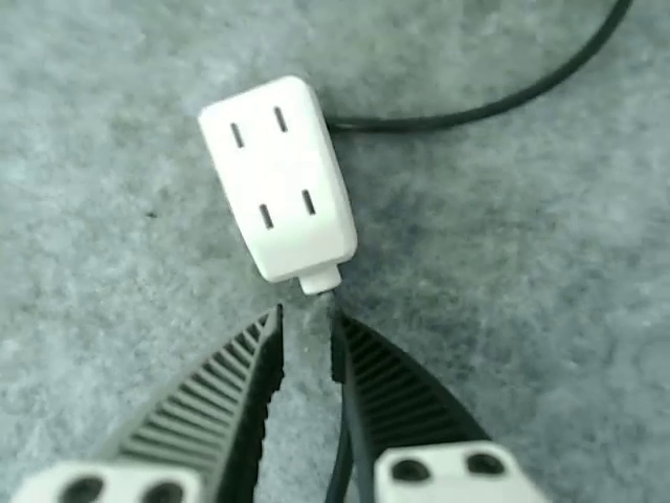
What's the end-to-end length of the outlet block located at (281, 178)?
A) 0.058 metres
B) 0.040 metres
A
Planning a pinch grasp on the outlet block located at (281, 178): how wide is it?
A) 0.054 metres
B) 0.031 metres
B
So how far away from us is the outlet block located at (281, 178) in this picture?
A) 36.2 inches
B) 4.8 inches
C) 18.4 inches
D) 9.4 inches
B
